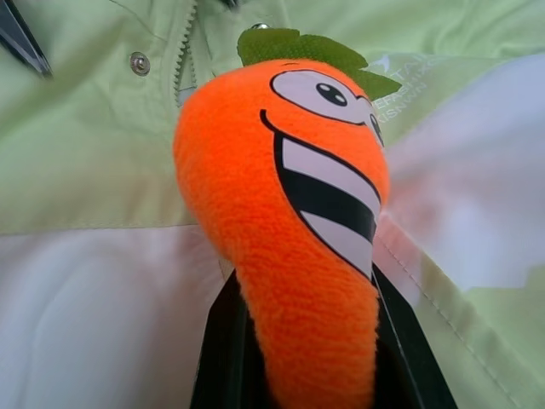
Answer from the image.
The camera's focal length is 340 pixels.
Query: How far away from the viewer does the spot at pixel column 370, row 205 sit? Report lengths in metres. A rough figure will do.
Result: 0.07 m
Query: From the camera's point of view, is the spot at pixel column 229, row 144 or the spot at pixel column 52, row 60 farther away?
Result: the spot at pixel column 52, row 60
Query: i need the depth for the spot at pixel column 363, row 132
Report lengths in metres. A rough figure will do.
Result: 0.07 m
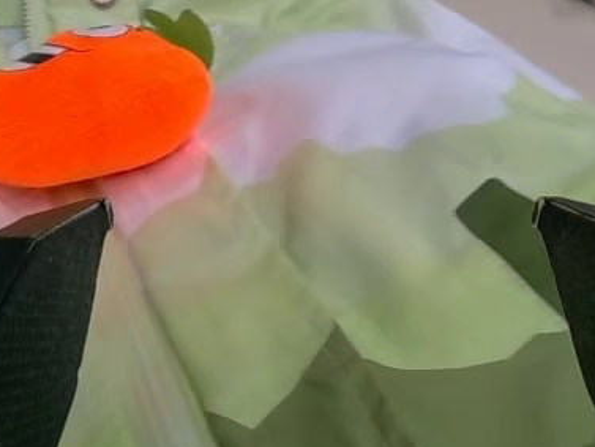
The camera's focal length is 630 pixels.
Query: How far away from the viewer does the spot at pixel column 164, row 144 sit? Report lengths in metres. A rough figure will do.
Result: 0.17 m
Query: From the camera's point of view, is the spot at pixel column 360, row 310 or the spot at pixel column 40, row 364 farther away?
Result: the spot at pixel column 360, row 310
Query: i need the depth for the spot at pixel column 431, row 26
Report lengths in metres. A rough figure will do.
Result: 0.26 m
